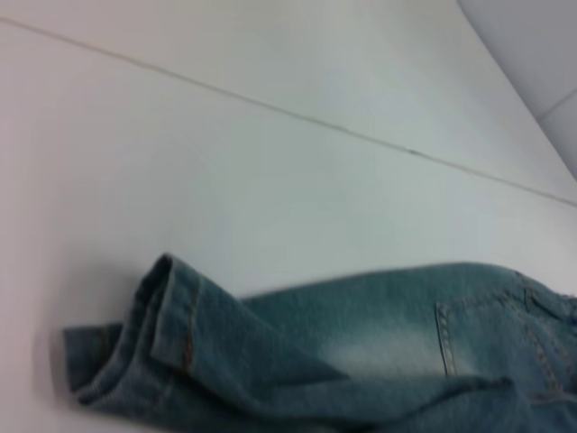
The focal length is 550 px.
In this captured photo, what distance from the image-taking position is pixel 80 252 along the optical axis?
24.6 centimetres

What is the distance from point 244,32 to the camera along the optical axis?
1.508ft

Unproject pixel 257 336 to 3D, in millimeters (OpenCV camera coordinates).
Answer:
(-12, 55, 259)

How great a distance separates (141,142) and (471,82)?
2.103 feet

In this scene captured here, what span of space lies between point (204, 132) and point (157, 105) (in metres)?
0.033

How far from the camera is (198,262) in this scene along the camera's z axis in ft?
0.935

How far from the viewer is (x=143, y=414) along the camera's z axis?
214 mm

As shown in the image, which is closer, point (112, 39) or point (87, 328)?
point (87, 328)

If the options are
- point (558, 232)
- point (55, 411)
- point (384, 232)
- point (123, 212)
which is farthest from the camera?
point (558, 232)

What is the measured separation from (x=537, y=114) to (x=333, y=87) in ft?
1.982

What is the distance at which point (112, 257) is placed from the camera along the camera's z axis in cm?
25.4

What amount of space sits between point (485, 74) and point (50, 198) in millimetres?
805

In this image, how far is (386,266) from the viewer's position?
39.2 cm

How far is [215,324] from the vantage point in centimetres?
24.0

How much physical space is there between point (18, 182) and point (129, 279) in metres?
0.064

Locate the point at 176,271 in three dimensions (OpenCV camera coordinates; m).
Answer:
(-0.045, 0.022, 0.234)

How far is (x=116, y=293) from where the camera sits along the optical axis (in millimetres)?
245

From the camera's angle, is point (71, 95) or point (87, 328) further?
point (71, 95)

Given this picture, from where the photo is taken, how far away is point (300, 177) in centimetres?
38.9

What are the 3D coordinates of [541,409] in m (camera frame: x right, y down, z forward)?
(0.166, 0.122, 0.355)

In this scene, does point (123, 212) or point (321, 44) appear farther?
point (321, 44)

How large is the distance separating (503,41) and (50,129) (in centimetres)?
94.8

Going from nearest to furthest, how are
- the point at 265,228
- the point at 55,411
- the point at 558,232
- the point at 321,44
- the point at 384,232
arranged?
the point at 55,411, the point at 265,228, the point at 384,232, the point at 321,44, the point at 558,232
